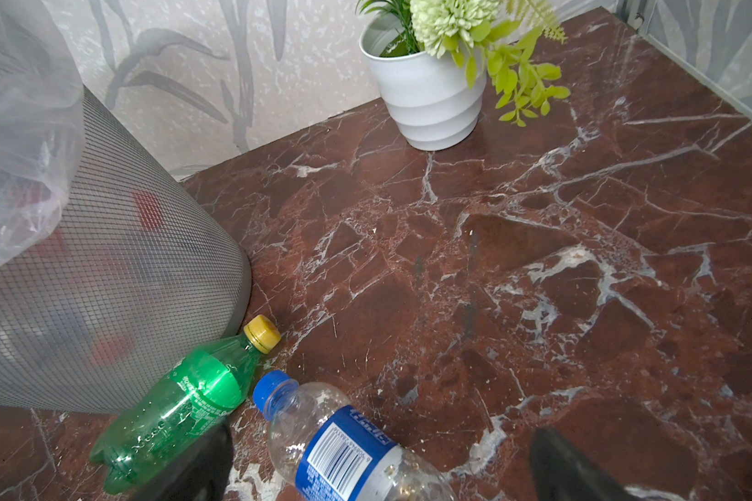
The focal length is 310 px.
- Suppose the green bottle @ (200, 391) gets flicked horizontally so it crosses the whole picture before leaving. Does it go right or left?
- right
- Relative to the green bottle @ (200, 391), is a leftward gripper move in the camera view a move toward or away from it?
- toward
